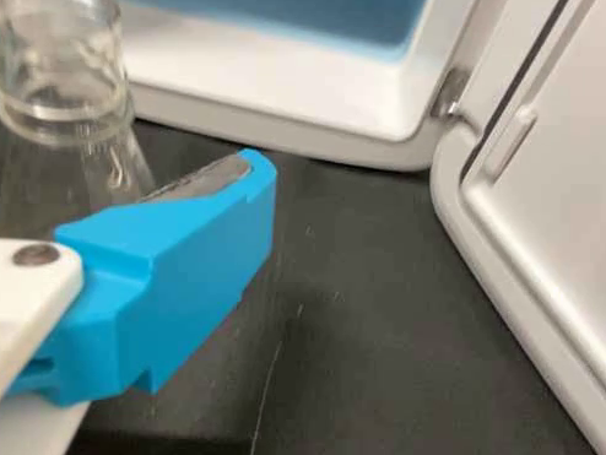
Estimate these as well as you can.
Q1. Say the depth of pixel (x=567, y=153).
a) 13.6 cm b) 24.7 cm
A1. b) 24.7 cm

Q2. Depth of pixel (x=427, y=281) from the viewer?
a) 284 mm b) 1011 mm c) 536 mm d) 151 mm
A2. a) 284 mm

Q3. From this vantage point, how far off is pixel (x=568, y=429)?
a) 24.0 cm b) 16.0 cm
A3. a) 24.0 cm

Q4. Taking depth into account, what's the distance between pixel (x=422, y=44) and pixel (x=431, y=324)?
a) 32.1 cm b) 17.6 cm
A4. b) 17.6 cm

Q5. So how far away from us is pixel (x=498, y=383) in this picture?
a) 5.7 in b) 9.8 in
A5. b) 9.8 in

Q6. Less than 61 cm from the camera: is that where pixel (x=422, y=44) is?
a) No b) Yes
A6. b) Yes

